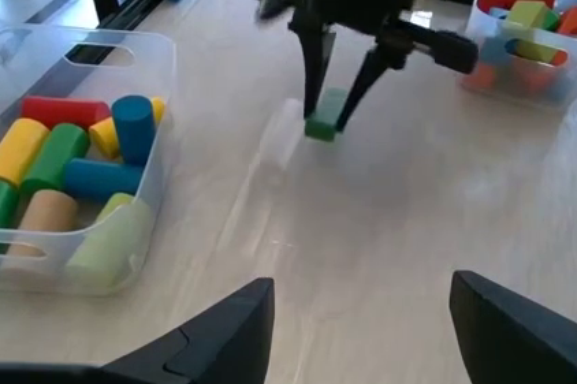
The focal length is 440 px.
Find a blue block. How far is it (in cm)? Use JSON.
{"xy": [95, 179], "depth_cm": 31.5}
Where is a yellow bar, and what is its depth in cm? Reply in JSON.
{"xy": [7, 166], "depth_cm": 31.4}
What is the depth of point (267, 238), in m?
0.334
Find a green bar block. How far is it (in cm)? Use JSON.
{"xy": [64, 146], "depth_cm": 32.9}
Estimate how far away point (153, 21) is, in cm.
50.7
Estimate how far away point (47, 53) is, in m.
0.404
